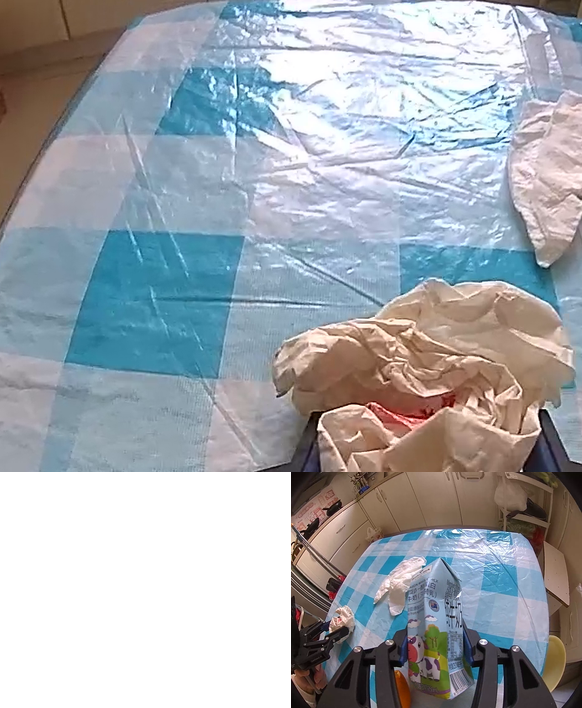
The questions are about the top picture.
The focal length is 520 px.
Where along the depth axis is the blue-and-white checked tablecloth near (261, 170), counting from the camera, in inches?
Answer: About 8.3in.
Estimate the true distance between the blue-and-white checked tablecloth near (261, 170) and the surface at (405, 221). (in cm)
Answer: About 6.3cm, straight-line.
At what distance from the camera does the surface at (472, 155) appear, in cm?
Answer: Looks like 20.9cm.
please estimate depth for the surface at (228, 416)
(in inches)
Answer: That's 5.6in.
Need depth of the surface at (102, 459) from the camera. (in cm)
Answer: I'd say 13.7cm.
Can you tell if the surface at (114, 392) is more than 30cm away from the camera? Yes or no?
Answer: no
